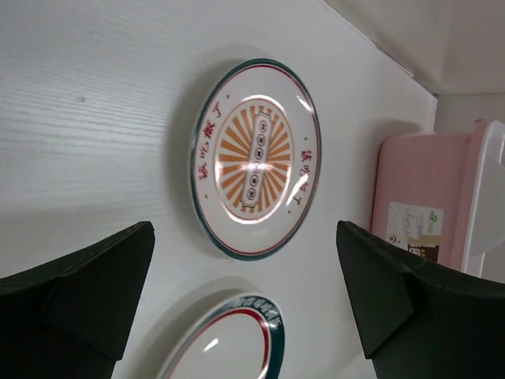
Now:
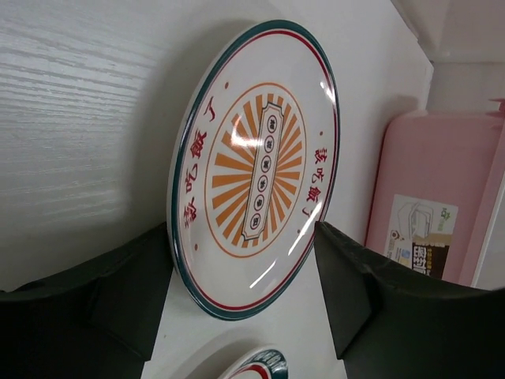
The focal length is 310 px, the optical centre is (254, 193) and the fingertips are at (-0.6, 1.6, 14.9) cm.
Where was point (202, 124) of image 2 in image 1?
[211, 117]
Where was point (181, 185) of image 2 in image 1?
[197, 151]
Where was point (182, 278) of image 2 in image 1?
[196, 209]
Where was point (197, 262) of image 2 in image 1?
[206, 207]
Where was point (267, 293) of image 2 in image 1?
[261, 249]
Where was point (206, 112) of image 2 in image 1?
[214, 111]
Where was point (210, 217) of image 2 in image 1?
[217, 180]
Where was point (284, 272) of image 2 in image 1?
[276, 239]
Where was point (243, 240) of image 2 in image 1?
[242, 205]
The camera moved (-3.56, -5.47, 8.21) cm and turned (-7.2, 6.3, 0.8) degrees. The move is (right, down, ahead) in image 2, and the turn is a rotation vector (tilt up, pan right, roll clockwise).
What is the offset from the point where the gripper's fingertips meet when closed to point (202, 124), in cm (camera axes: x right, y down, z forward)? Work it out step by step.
Same point in image 1: (211, 117)
Lens distortion: small
Corrected for the turn = (211, 117) rotated by (7.2, -6.3, -0.8) degrees = (172, 73)
Parallax in y = 73 - 124 = -51 px
Pixels from centre = 73 - 193 = -120 px
Depth = (focal length × move down - pixels from centre × move ahead) / parallax = (310 × (-5.47) - (-120) × 8.21) / (-51) = (-1695.7 - (-985.2)) / (-51) = -710.5 / (-51) = 13.9 cm
Right of the camera = (x - centre x) × depth / focal length = (202 - 254) × 13.9 / 310 = -2.3 cm
Down from the camera = (y - centre y) × depth / focal length = (124 - 193) × 13.9 / 310 = -3.1 cm
From the fingertips = (right, down, depth) - fingertips = (-2.3, -3.1, 13.9) - (-0.6, 1.6, 14.9) = (-1.7, -4.7, -1.0) cm
Is that point where the fingertips would close? no
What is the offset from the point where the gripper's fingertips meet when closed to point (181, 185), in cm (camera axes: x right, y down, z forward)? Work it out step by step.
Same point in image 1: (197, 151)
Lens distortion: small
Corrected for the turn = (197, 151) rotated by (7.2, -6.3, -0.8) degrees = (158, 110)
Parallax in y = 110 - 185 = -75 px
Pixels from centre = 110 - 193 = -83 px
Depth = (focal length × move down - pixels from centre × move ahead) / parallax = (310 × (-5.47) - (-83) × 8.21) / (-75) = (-1695.7 - (-681.43)) / (-75) = -1014.27 / (-75) = 13.5 cm
Right of the camera = (x - centre x) × depth / focal length = (181 - 254) × 13.5 / 310 = -3.2 cm
Down from the camera = (y - centre y) × depth / focal length = (185 - 193) × 13.5 / 310 = -0.3 cm
From the fingertips = (right, down, depth) - fingertips = (-3.2, -0.3, 13.5) - (-0.6, 1.6, 14.9) = (-2.6, -1.9, -1.4) cm
Is that point where the fingertips would close? no
